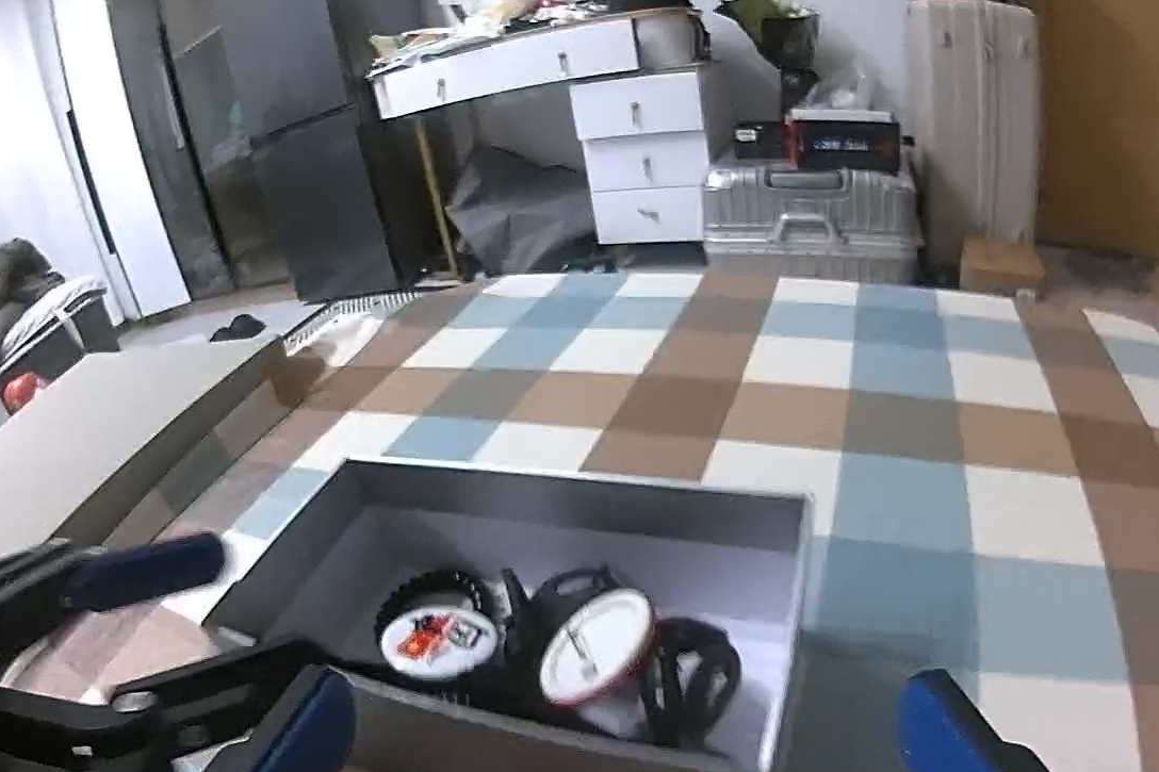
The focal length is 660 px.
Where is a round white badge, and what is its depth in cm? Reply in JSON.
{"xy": [601, 644], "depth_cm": 18.6}
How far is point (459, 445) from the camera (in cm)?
36.3
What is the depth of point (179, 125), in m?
1.797
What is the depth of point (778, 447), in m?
0.325
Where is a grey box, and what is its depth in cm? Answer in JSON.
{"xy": [719, 558], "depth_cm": 21.9}
